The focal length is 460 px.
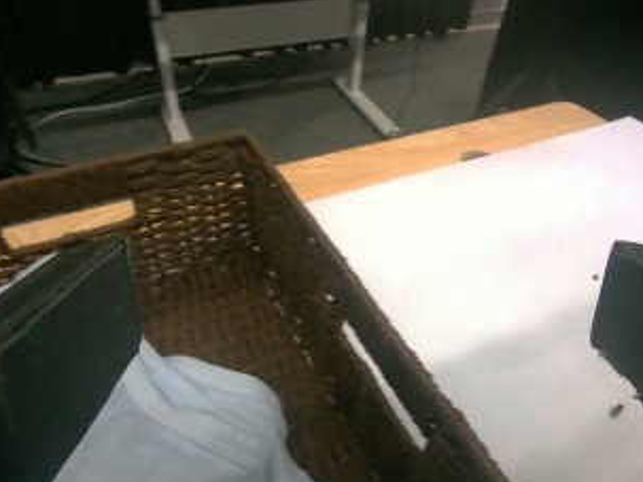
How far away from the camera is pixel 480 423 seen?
30.3cm

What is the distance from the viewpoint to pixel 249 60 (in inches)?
86.06

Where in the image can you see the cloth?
[179,429]

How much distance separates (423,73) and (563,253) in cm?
196.8

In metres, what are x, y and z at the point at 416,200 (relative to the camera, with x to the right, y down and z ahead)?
(0.098, -0.041, 0.471)

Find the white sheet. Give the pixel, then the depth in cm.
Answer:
(499, 270), 40.6 cm

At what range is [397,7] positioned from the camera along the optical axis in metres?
2.334

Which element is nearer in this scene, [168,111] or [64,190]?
[64,190]

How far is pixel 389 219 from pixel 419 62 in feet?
6.823

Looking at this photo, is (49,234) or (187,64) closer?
(49,234)

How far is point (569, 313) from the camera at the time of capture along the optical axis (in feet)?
1.227

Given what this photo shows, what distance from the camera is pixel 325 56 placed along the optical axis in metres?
2.264

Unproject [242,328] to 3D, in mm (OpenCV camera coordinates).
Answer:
(-58, 65, 344)

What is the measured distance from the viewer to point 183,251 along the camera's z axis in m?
0.363

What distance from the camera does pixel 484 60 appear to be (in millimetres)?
2363

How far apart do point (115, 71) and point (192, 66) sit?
328 millimetres

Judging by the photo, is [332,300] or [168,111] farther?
[168,111]

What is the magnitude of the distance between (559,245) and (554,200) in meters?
0.071

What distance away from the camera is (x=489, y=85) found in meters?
1.592
